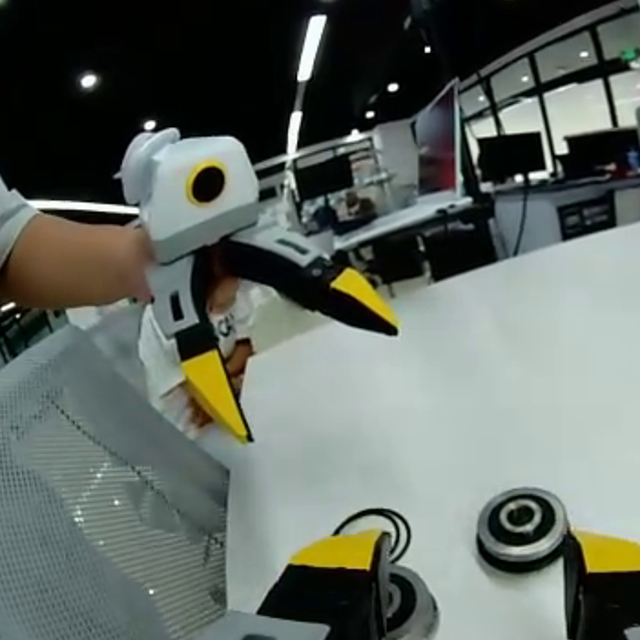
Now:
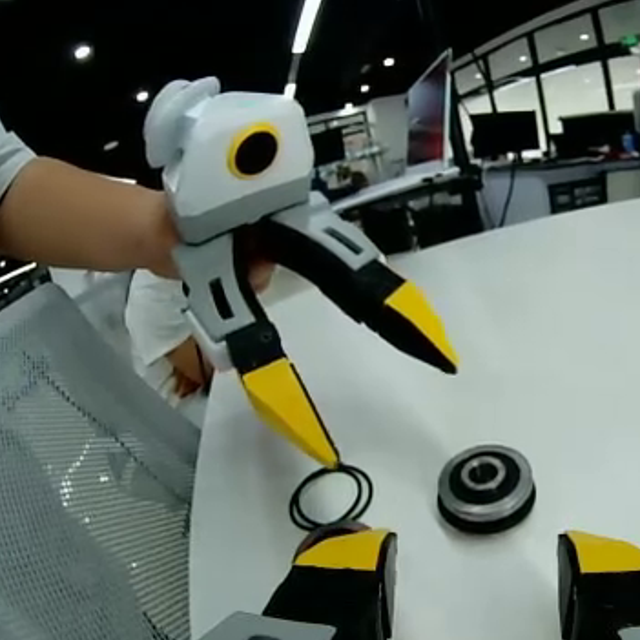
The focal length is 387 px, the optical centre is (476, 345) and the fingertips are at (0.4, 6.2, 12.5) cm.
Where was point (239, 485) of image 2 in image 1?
[273, 528]
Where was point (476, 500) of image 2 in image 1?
[515, 542]
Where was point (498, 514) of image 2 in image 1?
[536, 555]
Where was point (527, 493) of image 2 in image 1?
[562, 533]
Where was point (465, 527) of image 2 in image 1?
[505, 567]
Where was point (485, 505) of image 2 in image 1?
[524, 547]
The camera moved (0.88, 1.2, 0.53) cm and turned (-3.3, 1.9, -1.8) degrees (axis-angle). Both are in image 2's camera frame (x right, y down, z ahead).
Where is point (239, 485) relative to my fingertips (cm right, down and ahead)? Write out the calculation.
Same point in image 1: (273, 528)
Lens distortion: too large to triangulate
Depth by eye ≈ 19.5 cm
Right of the camera ≈ -14.6 cm
Down from the camera ≈ 8.6 cm
From the fingertips = (right, down, depth) - fingertips = (-14.6, 8.6, 19.5) - (0.4, 6.2, 12.5) = (-15.0, 2.4, 7.0) cm
If I closed now, would that point be between the fingertips? no
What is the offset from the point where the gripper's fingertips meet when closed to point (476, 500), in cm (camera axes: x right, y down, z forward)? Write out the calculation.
Same point in image 1: (515, 542)
Lens distortion: too large to triangulate
Depth by eye ≈ 15.0 cm
Right of the camera ≈ 0.0 cm
Down from the camera ≈ 6.3 cm
From the fingertips = (right, down, depth) - fingertips = (0.0, 6.3, 15.0) - (0.4, 6.2, 12.5) = (-0.4, 0.1, 2.5) cm
If I closed now, would that point be between the fingertips? no
